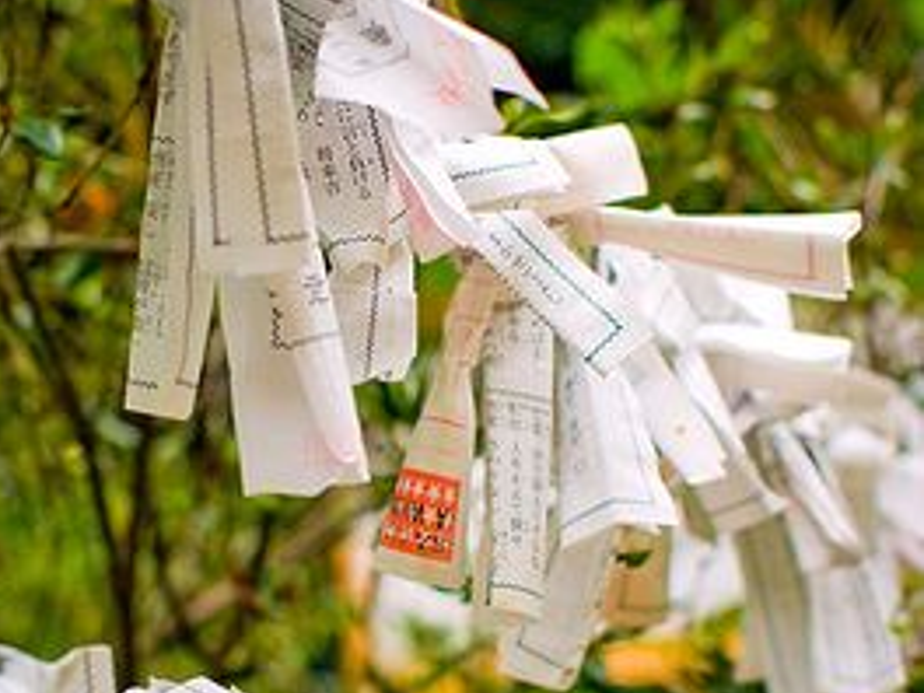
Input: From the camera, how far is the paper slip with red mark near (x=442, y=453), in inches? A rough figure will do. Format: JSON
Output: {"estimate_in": 21}
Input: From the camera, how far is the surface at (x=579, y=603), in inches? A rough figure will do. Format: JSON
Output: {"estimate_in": 22}
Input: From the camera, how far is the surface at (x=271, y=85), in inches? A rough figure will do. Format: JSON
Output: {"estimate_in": 19}
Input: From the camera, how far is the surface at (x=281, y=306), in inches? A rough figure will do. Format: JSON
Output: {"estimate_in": 19}
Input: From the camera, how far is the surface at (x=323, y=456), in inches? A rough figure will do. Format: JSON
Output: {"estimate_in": 19}
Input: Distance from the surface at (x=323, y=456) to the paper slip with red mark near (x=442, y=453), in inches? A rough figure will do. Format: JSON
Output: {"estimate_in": 2}
